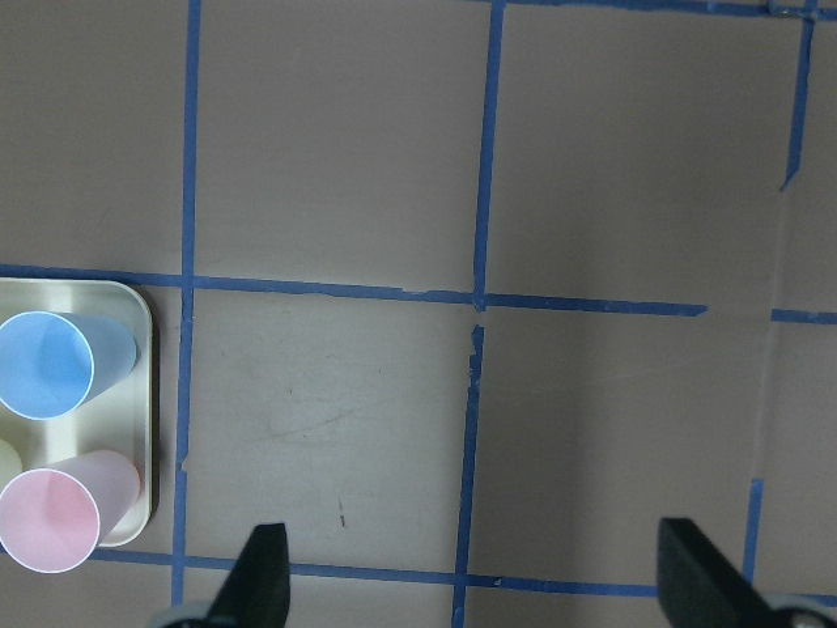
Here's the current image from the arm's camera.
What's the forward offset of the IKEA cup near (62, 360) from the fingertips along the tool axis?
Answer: ~32.1 cm
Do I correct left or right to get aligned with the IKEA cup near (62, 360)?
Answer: Left
